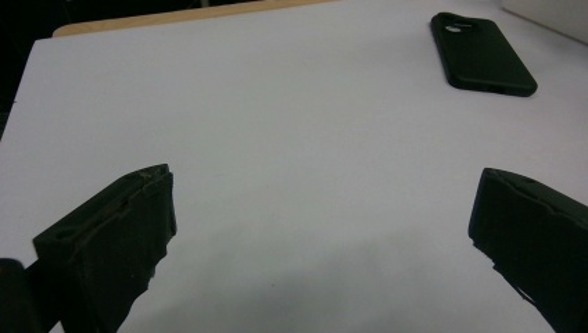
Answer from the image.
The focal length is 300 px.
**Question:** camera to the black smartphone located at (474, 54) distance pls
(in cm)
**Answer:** 30.9

